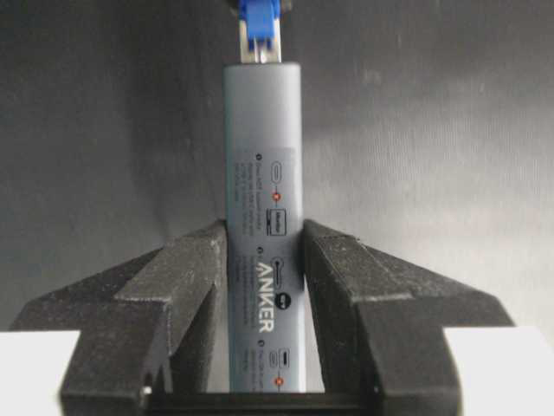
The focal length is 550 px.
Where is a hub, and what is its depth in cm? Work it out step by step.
Pixel: (263, 172)
Edges: (226, 207), (302, 206)
Apparent size = sqrt((302 - 226)^2 + (207 - 206)^2) = 76 px
Physical size ≈ 2.1 cm
Depth = focal length * physical size / apparent size = 550 * 2.1 / 76 = 15.2 cm
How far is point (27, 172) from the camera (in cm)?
23.2
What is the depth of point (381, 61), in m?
0.224
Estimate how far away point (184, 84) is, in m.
0.225
